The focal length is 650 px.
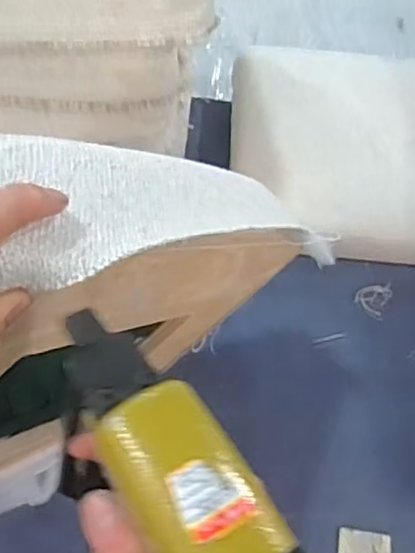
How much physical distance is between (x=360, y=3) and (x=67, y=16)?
1231mm

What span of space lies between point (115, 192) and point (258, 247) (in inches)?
8.27

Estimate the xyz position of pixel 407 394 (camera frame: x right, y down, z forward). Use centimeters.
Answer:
(27.6, 16.4, 88.2)

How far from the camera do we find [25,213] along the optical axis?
277mm

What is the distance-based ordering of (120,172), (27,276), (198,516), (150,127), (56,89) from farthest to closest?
(150,127) → (56,89) → (120,172) → (27,276) → (198,516)

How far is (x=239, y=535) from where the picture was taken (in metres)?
0.230

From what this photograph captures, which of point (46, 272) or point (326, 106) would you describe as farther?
point (326, 106)

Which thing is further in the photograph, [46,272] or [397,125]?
[397,125]

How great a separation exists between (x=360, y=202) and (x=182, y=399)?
0.756m

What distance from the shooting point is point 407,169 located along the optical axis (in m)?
1.001

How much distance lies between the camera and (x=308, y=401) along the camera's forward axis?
34.44 inches

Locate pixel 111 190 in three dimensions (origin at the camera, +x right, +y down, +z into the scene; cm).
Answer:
(-5.2, -4.7, 35.8)

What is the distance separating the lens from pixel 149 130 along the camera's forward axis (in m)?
0.832

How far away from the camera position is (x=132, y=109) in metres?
0.759

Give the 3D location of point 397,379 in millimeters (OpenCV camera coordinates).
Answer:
(265, 145, 893)

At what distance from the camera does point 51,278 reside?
0.966 feet

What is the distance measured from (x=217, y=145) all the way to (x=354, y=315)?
0.401 meters

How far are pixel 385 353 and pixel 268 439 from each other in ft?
0.702

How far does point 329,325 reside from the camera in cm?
92.8

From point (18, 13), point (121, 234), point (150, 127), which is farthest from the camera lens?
point (150, 127)

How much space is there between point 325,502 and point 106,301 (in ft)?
1.742

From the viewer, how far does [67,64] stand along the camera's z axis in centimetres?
68.7

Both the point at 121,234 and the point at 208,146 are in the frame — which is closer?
the point at 121,234
